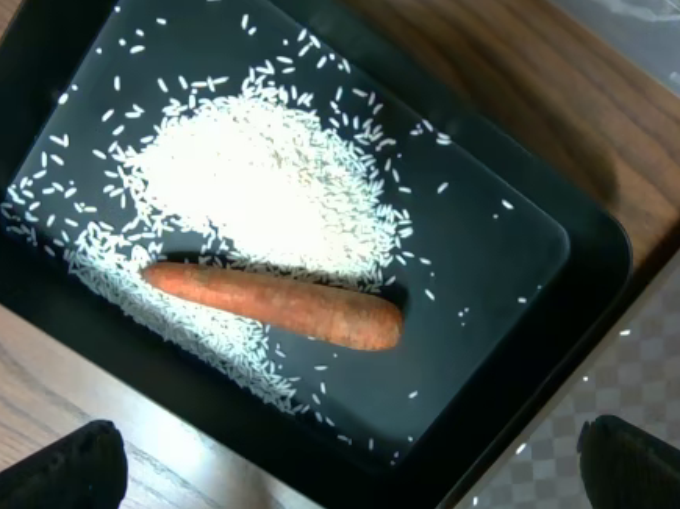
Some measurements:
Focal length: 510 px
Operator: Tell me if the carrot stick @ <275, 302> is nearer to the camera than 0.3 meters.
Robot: Yes.
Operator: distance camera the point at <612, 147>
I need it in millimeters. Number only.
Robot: 249
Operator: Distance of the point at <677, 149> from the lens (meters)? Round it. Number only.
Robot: 0.25
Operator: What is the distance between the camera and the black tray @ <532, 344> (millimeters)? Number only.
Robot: 249
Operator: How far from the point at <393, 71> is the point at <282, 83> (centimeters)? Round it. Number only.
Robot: 5
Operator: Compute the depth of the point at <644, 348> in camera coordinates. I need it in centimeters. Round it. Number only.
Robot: 26
